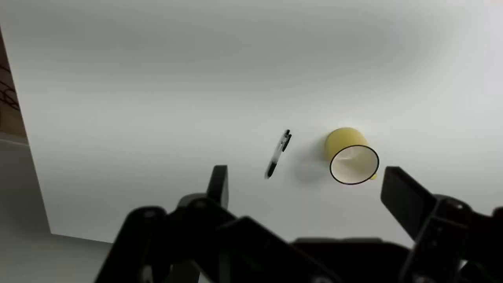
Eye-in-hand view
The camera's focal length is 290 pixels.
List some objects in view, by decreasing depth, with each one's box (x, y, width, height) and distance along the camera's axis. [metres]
1. black and white pen: [266, 129, 26, 50]; 0.640 m
2. yellow mug: [325, 127, 55, 58]; 0.635 m

